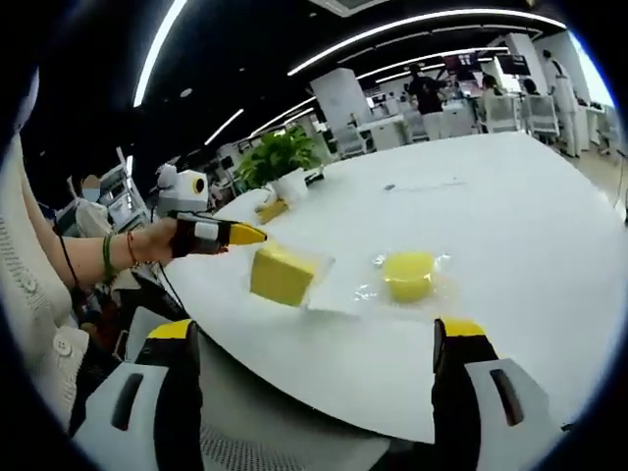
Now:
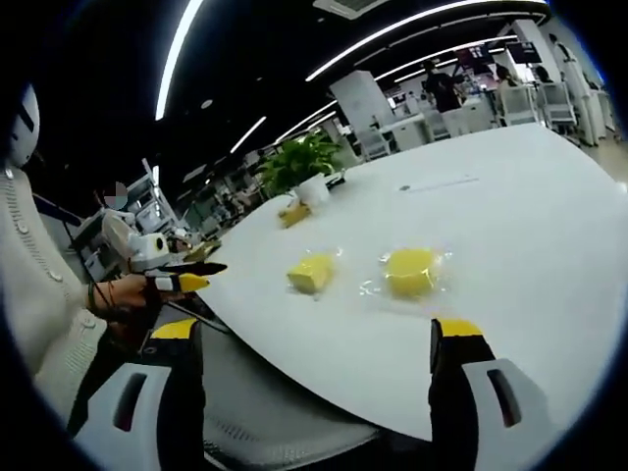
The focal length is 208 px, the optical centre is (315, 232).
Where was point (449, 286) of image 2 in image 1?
[449, 290]
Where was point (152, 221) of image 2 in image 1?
[124, 213]
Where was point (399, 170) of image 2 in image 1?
[382, 169]
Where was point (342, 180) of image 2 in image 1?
[321, 176]
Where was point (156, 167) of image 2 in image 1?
[130, 157]
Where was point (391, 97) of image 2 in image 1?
[370, 97]
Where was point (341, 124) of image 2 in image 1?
[318, 120]
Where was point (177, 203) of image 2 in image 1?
[148, 195]
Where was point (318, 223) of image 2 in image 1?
[297, 219]
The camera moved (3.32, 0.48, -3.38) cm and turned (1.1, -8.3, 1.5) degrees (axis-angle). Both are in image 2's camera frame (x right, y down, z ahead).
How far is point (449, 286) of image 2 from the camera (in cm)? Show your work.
In image 1: (449, 290)
Lens distortion: too large to triangulate
Depth by eye ≈ 24.3 cm
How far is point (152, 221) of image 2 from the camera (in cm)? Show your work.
In image 1: (124, 213)
Lens distortion: too large to triangulate
Depth by eye ≈ 185.4 cm
